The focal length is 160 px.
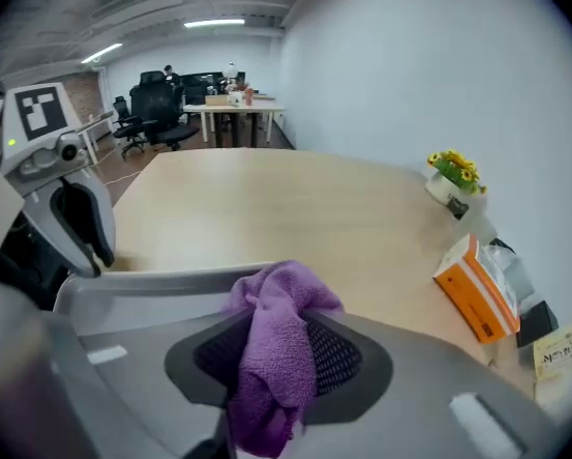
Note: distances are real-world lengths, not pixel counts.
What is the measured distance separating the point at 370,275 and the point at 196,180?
322 mm

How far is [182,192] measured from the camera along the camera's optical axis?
9.11 inches

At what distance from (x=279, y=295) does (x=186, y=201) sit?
0.211 metres

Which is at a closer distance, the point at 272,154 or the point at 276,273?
the point at 276,273

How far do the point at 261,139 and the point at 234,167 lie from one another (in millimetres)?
2853

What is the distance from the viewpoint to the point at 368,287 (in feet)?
0.547

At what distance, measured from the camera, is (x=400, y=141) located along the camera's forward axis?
63.0 centimetres

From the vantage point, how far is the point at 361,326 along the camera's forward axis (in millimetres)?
68

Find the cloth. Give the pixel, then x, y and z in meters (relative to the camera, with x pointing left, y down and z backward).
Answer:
[279, 357], at (0.003, 0.070, -0.070)

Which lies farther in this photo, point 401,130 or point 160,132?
point 160,132

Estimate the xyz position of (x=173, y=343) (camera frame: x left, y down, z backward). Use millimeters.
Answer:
(47, 47, -47)

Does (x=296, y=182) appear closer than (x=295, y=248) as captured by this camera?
No

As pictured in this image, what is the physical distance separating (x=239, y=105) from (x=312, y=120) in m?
0.847

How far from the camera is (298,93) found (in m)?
1.842

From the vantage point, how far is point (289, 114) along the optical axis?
235.8 cm

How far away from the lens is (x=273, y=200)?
248mm

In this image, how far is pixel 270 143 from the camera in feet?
8.382

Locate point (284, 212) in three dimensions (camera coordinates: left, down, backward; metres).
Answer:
(0.002, -0.025, -0.232)
